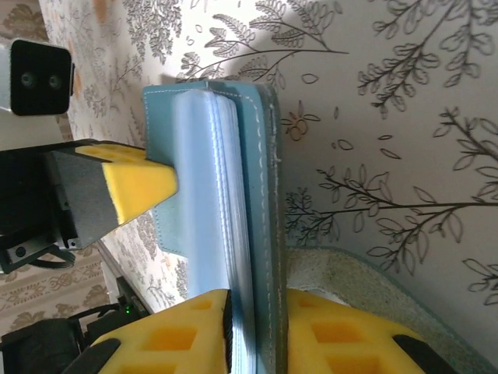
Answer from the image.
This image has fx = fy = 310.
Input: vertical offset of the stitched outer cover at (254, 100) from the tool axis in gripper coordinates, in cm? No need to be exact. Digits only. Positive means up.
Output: 6
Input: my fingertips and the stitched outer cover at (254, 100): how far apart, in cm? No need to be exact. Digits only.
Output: 6
